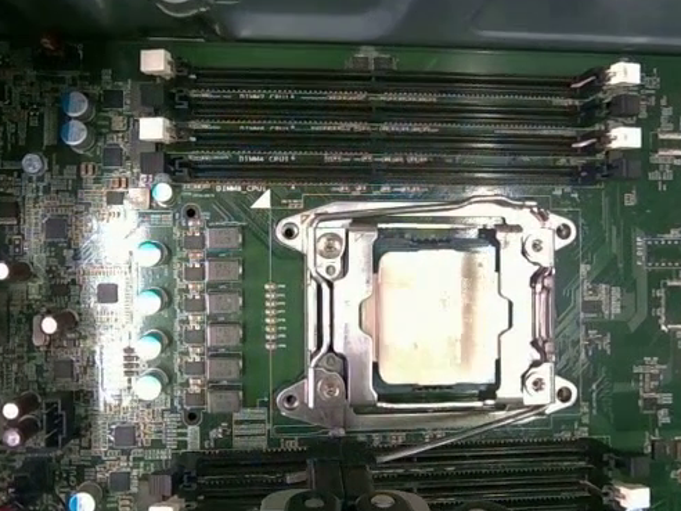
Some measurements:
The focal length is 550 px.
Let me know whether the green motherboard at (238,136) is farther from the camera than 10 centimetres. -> Yes
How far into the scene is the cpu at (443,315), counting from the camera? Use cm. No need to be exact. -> ~18 centimetres
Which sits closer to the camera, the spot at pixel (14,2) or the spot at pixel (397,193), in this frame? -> The spot at pixel (14,2)
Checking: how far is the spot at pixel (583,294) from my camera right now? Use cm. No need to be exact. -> ~20 centimetres
